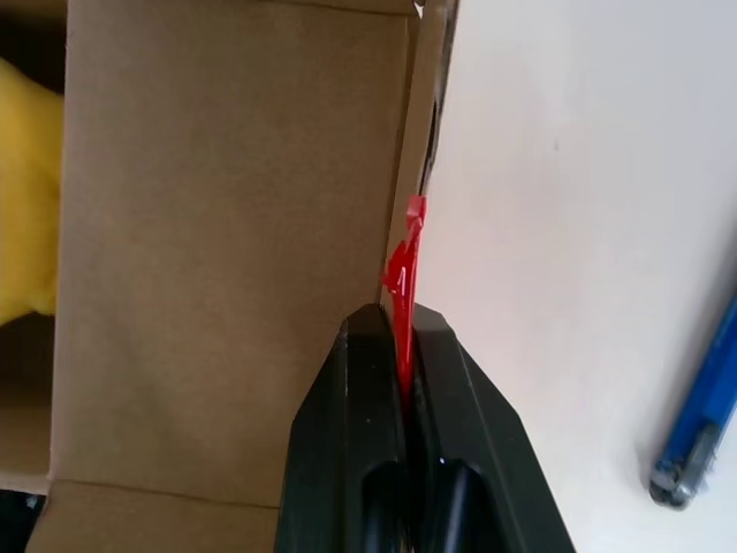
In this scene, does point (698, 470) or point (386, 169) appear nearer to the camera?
point (386, 169)

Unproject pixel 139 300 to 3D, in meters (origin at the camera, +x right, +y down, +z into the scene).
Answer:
(-0.056, 0.007, 0.116)

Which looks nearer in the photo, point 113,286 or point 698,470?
point 113,286

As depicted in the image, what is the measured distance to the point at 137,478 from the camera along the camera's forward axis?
0.120m

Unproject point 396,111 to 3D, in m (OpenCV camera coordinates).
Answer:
(0.009, -0.039, 0.111)

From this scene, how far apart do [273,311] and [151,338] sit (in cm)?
3.3

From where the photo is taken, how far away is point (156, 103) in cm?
11.2

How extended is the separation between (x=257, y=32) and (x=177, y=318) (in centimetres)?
7.4

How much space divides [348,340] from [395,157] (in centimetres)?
5.6

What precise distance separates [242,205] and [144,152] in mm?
28

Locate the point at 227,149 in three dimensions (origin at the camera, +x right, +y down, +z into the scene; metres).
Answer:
(-0.032, -0.030, 0.112)

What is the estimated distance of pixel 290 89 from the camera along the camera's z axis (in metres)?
0.111

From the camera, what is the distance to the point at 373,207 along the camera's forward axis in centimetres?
11.3

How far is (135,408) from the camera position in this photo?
0.119 metres

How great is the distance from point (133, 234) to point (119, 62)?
1.66 inches

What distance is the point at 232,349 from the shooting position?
0.116 metres

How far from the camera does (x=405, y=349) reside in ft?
0.225

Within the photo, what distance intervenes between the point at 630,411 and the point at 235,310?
15.8 cm

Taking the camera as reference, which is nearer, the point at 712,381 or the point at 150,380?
the point at 150,380

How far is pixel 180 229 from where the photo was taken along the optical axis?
11.5 centimetres

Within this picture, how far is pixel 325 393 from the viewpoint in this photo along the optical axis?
65 millimetres
